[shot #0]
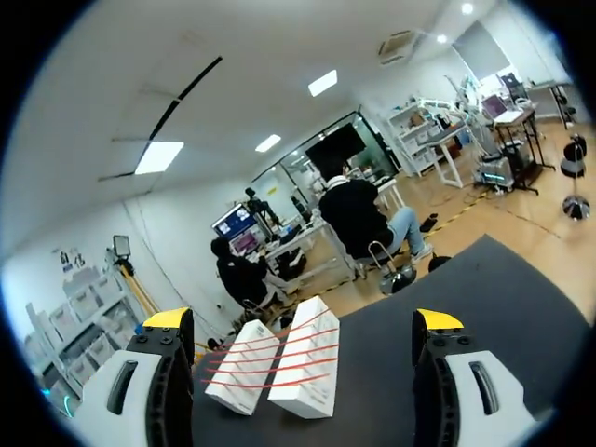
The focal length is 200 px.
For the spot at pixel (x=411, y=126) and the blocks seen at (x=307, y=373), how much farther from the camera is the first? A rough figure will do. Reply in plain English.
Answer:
By about 3.2 m.
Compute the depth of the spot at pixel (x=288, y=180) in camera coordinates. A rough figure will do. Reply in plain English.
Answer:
I'd say 5.5 m.
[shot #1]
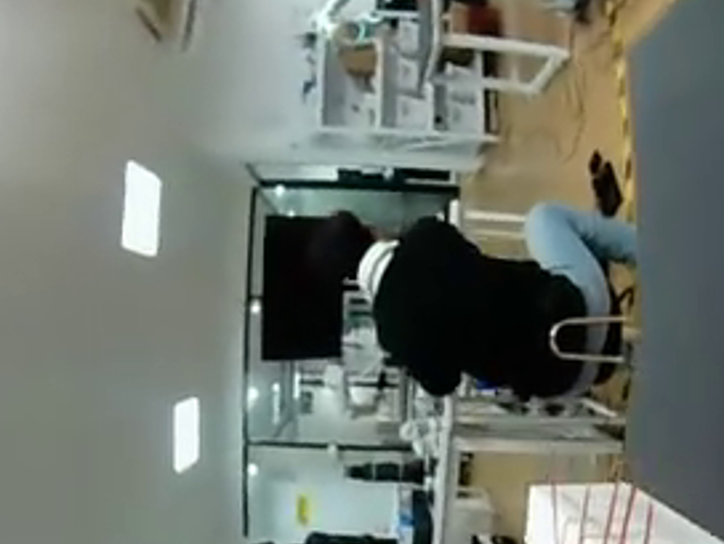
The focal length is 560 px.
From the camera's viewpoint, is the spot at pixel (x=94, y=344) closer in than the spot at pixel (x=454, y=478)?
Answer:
No.
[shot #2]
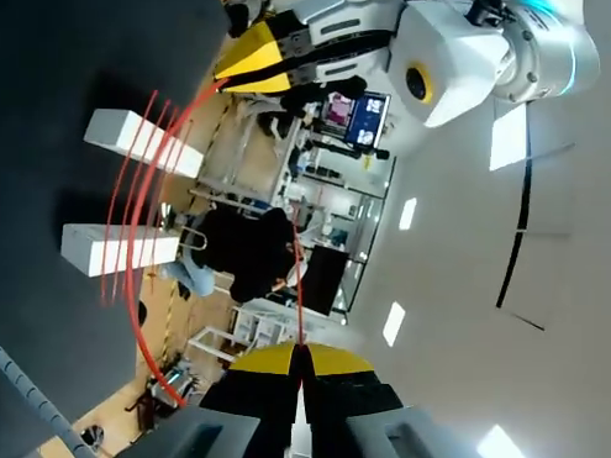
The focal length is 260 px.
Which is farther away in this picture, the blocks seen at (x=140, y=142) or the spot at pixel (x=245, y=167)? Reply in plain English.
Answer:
The spot at pixel (x=245, y=167) is more distant.
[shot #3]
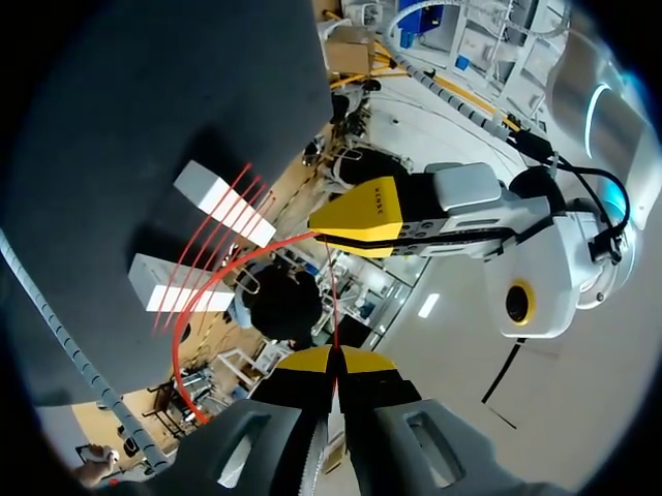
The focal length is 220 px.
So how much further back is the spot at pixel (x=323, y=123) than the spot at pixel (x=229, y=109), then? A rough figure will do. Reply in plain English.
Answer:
0.3 m behind.
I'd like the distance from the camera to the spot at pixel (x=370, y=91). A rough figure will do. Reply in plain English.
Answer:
I'd say 2.1 m.
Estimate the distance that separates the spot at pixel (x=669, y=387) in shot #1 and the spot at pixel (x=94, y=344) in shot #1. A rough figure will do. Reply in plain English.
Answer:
Around 3.2 m, point to point.
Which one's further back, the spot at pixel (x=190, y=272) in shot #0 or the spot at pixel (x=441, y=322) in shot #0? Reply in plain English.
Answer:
The spot at pixel (x=190, y=272) in shot #0 is deeper.
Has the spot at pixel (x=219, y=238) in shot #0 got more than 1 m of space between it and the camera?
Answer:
Yes.
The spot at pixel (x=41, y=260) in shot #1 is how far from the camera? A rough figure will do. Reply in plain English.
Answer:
Looks like 2.5 m.
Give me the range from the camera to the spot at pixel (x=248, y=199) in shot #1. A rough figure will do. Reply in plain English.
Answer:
It's 5.8 m away.
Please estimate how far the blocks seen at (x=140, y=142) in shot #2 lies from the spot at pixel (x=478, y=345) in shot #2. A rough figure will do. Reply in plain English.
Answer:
Estimated: 2.3 m.
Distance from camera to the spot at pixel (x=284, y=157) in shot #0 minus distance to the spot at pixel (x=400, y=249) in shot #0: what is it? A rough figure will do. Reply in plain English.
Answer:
by 3.2 m
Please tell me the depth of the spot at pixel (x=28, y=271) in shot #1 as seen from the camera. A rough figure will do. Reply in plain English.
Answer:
Close to 2.4 m.
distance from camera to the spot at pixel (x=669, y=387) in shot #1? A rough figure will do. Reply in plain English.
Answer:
Roughly 0.5 m from the viewpoint.
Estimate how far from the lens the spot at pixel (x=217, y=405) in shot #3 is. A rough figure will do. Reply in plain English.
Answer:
2.0 m.
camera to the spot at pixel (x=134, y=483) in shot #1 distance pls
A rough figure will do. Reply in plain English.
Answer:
3.5 m from the camera.
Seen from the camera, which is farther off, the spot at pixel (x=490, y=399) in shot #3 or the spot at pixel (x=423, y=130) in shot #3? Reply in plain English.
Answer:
The spot at pixel (x=423, y=130) in shot #3 is the more distant one.
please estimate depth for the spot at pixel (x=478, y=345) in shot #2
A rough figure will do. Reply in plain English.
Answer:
Close to 1.6 m.
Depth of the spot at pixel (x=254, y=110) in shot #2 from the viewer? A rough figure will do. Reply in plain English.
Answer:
It's roughly 2.2 m from the lens.
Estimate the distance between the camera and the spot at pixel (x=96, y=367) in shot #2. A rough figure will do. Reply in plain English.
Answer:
Looks like 0.4 m.
